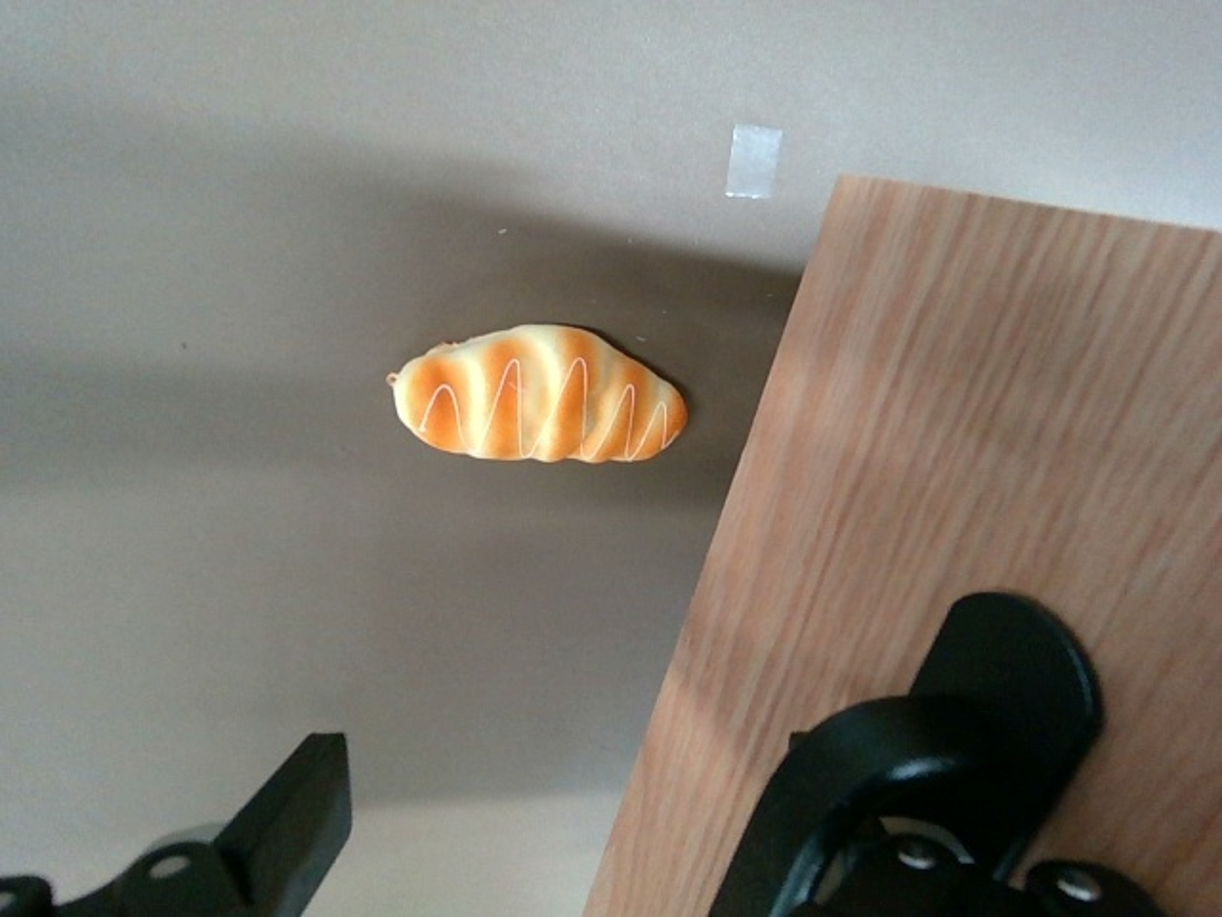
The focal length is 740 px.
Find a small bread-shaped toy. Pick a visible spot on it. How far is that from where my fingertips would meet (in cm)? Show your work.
Where the fingertips would meet: pixel (561, 707), depth ≈ 16.3 cm
Small bread-shaped toy: pixel (545, 392), depth ≈ 31.3 cm
Ahead = object depth - fingertip depth = 31.3 - 16.3 = 15.0 cm
Right of the fingertips ≈ -1.8 cm
Down from the fingertips ≈ -8.5 cm
Straight-line distance = √(ahead² + right² + down²) = √(15.0² + (-1.8)² + (-8.5)²) = 17.3 cm
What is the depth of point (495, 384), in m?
0.307
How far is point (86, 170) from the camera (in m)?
0.263
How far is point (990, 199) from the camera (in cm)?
13.7
